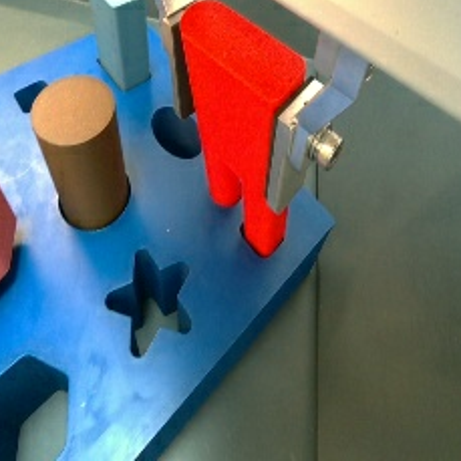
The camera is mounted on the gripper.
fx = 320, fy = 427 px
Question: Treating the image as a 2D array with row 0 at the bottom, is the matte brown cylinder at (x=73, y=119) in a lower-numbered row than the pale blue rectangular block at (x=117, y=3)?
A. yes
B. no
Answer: A

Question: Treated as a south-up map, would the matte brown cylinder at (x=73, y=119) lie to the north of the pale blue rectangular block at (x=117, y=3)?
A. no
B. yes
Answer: B

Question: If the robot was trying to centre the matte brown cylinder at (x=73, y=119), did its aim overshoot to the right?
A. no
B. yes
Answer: B

